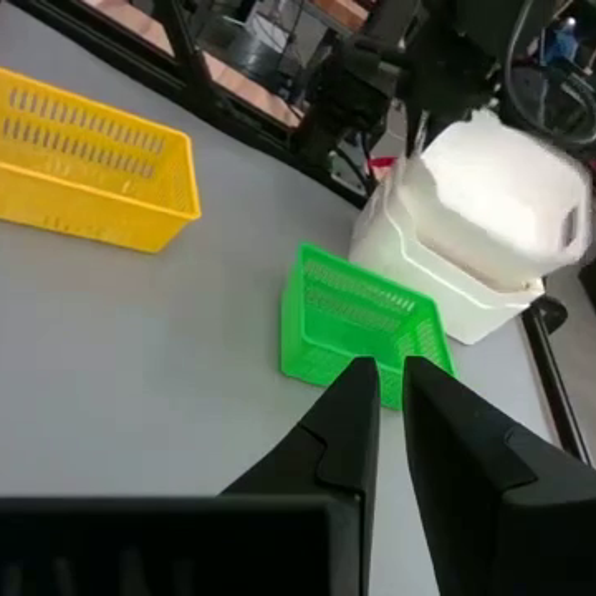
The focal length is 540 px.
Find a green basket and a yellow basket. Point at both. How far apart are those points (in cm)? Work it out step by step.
Green basket: pixel (351, 315), depth ≈ 49.9 cm
Yellow basket: pixel (116, 179), depth ≈ 45.7 cm
Gap in the image plane ≈ 23.2 cm
Depth gap = 49.9 − 45.7 = 4.2 cm
Total distance = √(gap in the image plane² + depth gap²) = √(23.2² + 4.2²) = 23.6 cm
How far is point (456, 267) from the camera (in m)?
0.534
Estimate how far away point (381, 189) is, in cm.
57.2
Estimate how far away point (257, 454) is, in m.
0.355
